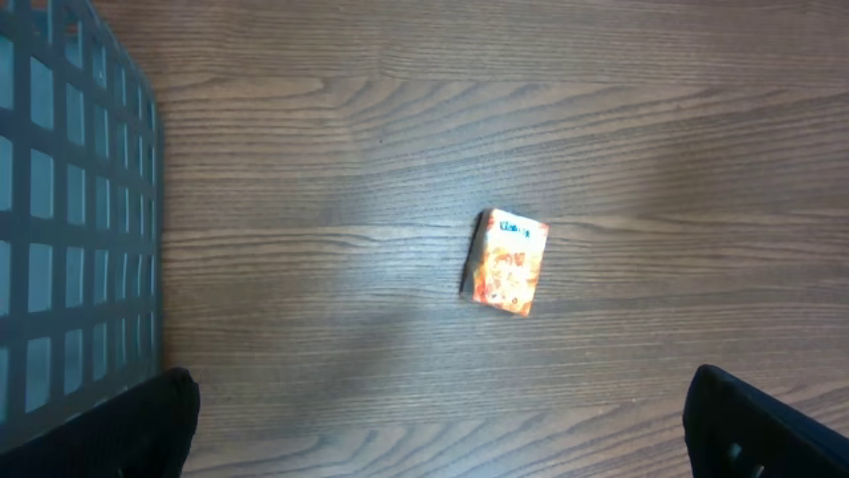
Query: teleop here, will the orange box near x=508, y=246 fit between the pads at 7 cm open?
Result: Yes
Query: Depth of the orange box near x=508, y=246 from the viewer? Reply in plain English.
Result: The distance from the camera to the orange box near x=508, y=246 is 33.6 cm.
